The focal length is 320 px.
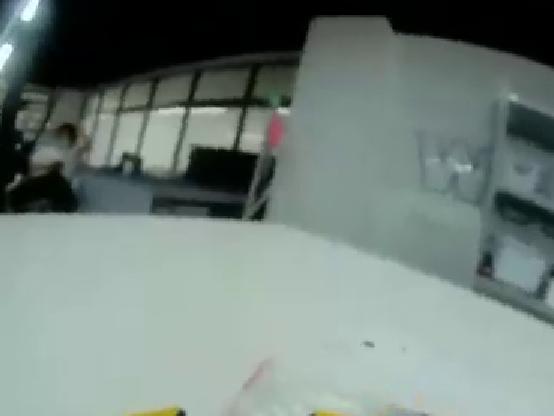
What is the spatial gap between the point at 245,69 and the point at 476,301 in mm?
3578

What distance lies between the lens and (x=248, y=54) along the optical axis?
11.261ft

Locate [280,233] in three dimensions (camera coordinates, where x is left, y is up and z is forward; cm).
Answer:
(-0.8, -6.7, 83.7)

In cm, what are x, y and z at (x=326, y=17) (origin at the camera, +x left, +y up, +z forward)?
(-53.0, 188.2, 268.9)

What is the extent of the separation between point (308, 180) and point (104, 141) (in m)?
3.648

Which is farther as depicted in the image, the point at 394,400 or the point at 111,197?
the point at 111,197

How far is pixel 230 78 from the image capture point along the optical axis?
144.31 inches

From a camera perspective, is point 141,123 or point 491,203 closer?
point 491,203

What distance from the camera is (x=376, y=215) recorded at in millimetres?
2292

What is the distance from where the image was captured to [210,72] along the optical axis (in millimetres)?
3812

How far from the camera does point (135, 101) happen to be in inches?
171.07

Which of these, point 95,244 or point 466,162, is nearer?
point 95,244

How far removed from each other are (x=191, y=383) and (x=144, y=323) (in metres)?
0.069

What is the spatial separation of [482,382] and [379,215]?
2.140 m

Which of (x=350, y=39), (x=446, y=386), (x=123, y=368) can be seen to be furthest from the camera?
(x=350, y=39)

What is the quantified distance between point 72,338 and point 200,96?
4089mm

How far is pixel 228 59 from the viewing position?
3.544 meters

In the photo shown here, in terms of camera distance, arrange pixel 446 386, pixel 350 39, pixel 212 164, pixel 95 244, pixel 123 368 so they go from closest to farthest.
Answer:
pixel 123 368
pixel 446 386
pixel 95 244
pixel 350 39
pixel 212 164

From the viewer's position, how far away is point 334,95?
2.585 m

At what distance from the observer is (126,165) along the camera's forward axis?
217.7 centimetres

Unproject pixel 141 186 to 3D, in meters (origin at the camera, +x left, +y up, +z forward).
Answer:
(0.872, 0.161, 1.952)

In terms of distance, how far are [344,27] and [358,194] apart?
5.229 ft

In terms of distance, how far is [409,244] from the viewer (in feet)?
6.997
